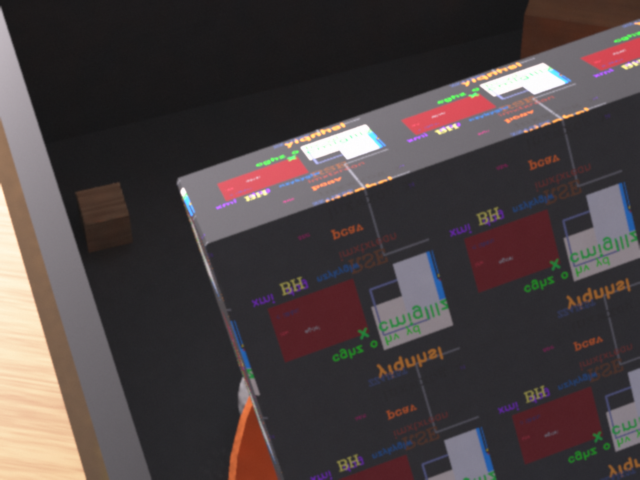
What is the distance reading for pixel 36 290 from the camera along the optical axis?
0.654 m

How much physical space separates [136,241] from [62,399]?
90mm

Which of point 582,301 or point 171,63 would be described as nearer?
point 582,301

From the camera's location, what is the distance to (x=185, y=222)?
743mm

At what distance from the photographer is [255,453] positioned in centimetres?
61.1

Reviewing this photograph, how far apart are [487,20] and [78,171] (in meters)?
0.225

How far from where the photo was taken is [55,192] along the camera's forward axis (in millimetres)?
534

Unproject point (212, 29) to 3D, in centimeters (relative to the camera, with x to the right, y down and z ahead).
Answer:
(-5.1, -10.1, 75.3)

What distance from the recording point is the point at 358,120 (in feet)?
1.475

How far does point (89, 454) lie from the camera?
55.8 centimetres

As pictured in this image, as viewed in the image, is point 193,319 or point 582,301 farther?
point 193,319

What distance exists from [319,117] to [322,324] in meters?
0.387

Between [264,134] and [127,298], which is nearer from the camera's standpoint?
[127,298]

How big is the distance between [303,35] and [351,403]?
0.387 metres

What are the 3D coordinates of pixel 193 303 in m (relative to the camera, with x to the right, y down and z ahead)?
(-0.057, 0.029, 0.713)

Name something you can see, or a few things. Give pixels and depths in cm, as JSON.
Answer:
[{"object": "block", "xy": [104, 217], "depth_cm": 71.7}]

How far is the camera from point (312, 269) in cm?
40.3

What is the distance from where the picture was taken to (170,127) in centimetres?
78.1
